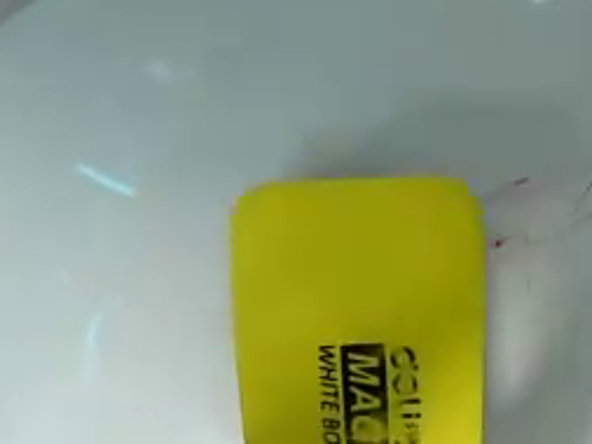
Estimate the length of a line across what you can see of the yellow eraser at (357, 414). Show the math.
True span ~ 4.4 cm
Endpoints: (244, 414), (480, 414)
Apparent span = 480 - 244 = 236 px
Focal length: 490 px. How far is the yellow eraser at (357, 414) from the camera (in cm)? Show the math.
Depth = focal length * true span / apparent span = 490 * 4.4 / 236 = 9.1 cm
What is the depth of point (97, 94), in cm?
12.5
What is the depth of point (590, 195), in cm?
11.7
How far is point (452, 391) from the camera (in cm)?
8.8
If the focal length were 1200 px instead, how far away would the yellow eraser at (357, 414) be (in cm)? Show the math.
Depth = focal length * true span / apparent span = 1200 * 4.4 / 236 = 22.4 cm
